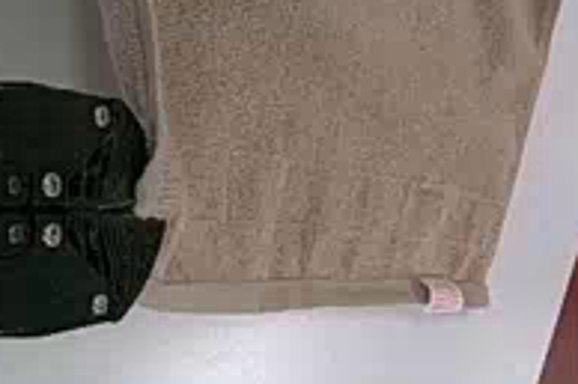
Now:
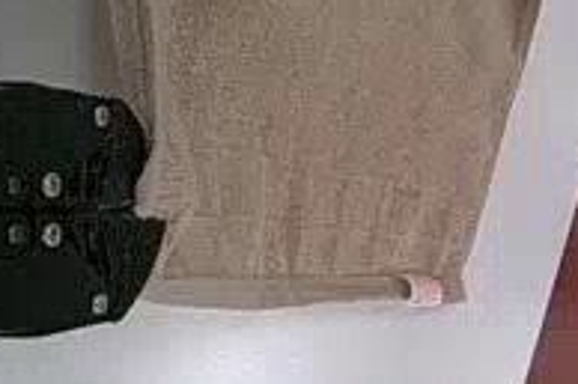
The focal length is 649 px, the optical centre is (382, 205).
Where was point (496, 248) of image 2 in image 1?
[504, 275]
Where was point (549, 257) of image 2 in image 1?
[560, 285]
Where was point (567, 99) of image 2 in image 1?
out of view
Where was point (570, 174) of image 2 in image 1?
out of view
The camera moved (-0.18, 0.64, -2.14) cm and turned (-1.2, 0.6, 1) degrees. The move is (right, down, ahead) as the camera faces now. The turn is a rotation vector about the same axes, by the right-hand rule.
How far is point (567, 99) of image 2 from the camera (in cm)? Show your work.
Same point in image 1: out of view, so can't triangulate
Estimated depth ≈ 49.2 cm
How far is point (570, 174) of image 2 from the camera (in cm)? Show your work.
Same point in image 1: out of view, so can't triangulate
Estimated depth ≈ 51.4 cm
